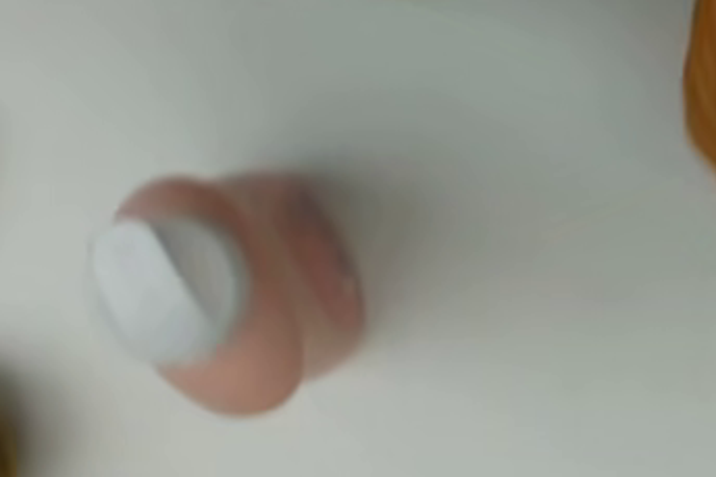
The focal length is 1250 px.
<question>What gripper opening do I need for the cap in m?</question>
<answer>I'd put it at 0.025 meters.</answer>
<question>What's the depth to the cap in m?</question>
<answer>It's about 0.225 meters away.</answer>
<question>Need depth of the bottle from the camera. Give it in m.</question>
<answer>Close to 0.252 meters.</answer>
